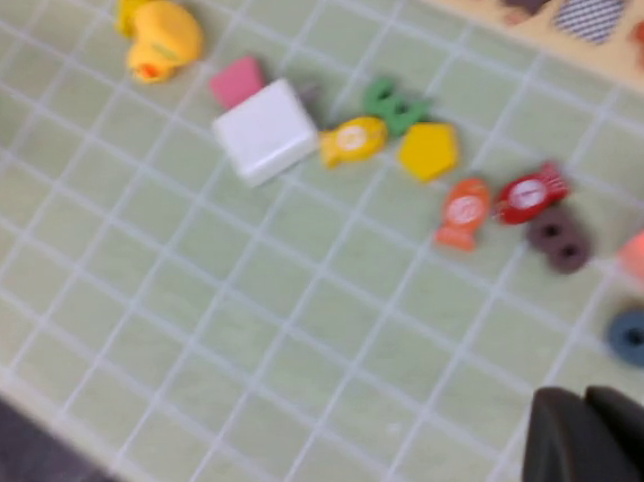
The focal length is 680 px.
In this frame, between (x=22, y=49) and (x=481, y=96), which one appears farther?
(x=22, y=49)

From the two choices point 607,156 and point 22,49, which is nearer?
point 607,156

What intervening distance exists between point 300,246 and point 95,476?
200mm

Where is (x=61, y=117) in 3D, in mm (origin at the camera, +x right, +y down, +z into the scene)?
(-186, -89, 487)

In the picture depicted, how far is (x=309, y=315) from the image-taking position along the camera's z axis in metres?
0.427

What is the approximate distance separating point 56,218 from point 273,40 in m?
0.194

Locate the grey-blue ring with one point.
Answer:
(637, 337)

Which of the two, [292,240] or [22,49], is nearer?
[292,240]

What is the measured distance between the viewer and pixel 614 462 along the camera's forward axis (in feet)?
0.292

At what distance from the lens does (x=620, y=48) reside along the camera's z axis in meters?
0.429

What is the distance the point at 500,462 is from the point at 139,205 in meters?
0.279

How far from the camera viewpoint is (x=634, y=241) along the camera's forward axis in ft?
1.219

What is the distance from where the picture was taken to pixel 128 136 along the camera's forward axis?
1.557ft

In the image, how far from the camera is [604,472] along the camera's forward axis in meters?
0.086

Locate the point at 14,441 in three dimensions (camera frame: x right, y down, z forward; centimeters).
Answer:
(-20.6, 13.5, 45.4)

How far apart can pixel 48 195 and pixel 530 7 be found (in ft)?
1.127

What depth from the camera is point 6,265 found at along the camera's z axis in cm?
46.9

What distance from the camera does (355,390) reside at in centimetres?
41.2
